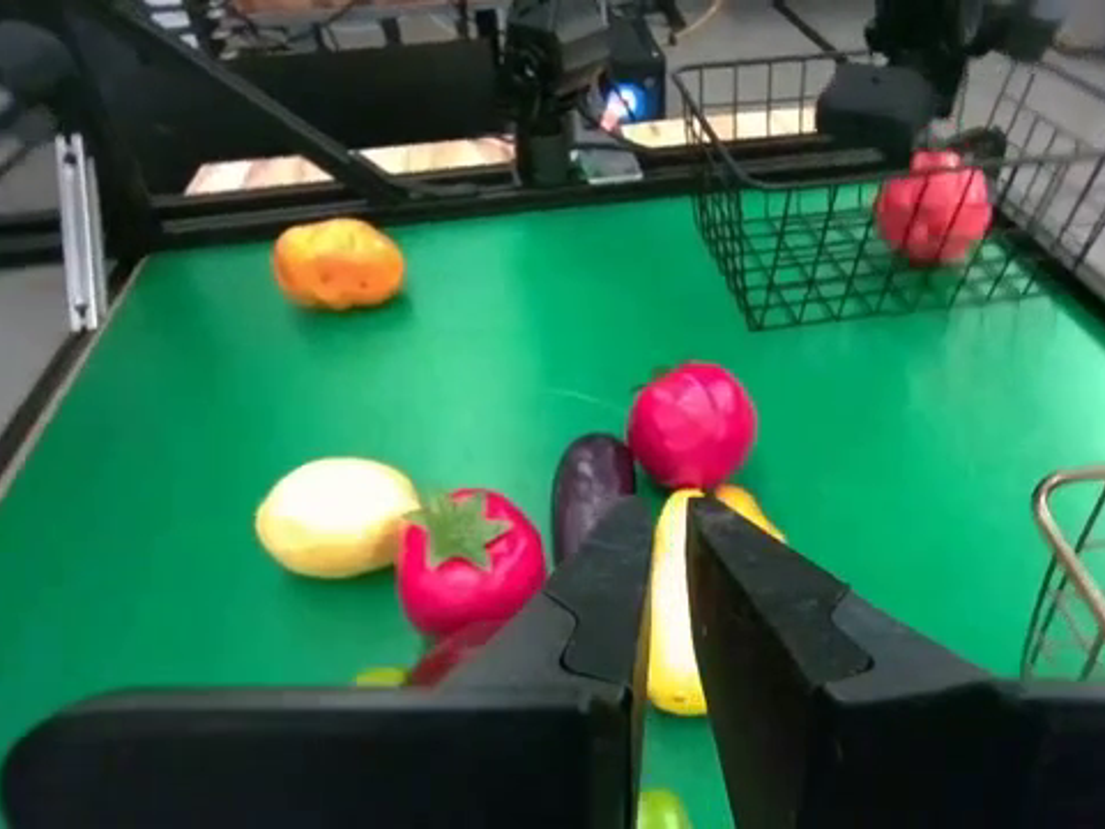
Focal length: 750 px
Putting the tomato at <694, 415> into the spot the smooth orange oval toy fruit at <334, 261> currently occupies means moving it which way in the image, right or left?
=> Left.
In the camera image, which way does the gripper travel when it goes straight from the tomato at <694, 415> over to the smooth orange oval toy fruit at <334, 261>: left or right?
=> Left.
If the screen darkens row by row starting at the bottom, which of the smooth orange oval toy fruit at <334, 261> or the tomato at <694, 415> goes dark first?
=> The tomato.
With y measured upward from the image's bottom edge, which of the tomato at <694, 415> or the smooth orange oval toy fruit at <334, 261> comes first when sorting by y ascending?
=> The tomato.
